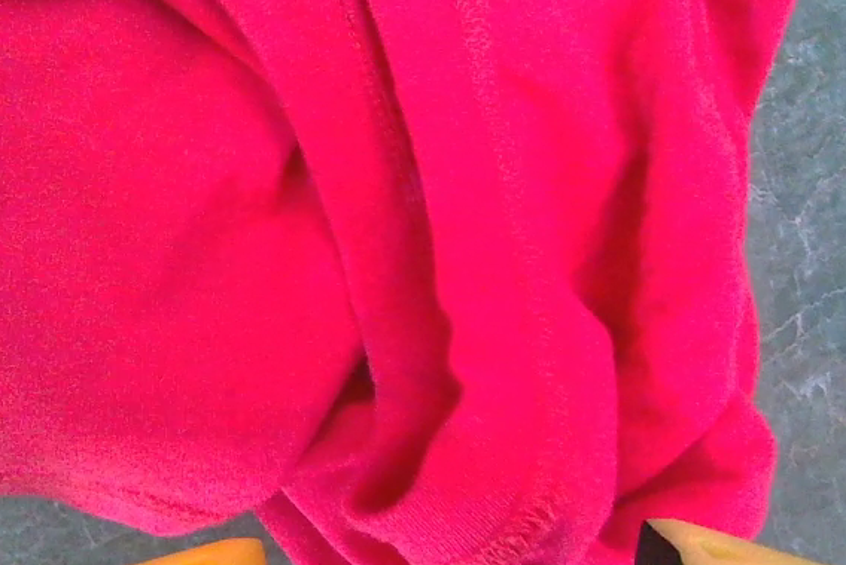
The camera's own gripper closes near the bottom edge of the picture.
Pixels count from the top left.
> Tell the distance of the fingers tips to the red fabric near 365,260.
About 0.058 m
